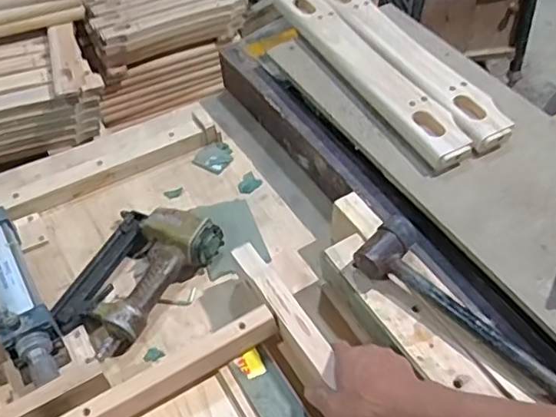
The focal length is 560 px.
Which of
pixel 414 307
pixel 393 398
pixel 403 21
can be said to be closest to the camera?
pixel 393 398

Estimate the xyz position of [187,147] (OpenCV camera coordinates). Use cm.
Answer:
(-15.6, -10.5, 97.9)

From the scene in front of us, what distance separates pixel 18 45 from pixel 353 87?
1.082 meters

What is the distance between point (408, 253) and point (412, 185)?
0.097 meters

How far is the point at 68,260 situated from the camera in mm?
841

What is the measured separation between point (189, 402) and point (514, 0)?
222.6 centimetres

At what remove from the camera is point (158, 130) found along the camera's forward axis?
99.3 cm

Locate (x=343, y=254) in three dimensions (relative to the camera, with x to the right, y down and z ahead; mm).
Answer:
(88, 62, 746)

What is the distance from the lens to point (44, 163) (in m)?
0.966

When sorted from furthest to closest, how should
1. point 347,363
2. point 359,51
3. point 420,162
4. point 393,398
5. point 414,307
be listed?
point 359,51, point 420,162, point 414,307, point 347,363, point 393,398

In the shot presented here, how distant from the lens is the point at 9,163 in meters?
1.466

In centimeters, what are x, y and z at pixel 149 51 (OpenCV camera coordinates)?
(-42.7, -52.1, 188.2)

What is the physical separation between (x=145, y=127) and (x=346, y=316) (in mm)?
519

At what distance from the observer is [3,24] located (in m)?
1.538

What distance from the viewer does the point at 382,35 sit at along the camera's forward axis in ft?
3.149

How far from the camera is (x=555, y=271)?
0.655m

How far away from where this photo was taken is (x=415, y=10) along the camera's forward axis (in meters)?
2.278

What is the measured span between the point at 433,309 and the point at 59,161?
2.189ft

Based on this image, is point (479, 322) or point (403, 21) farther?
point (403, 21)

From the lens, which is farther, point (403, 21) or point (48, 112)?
point (48, 112)

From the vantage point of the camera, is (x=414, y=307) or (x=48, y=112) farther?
(x=48, y=112)

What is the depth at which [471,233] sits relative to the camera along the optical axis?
707mm

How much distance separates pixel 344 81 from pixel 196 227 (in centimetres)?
34.6
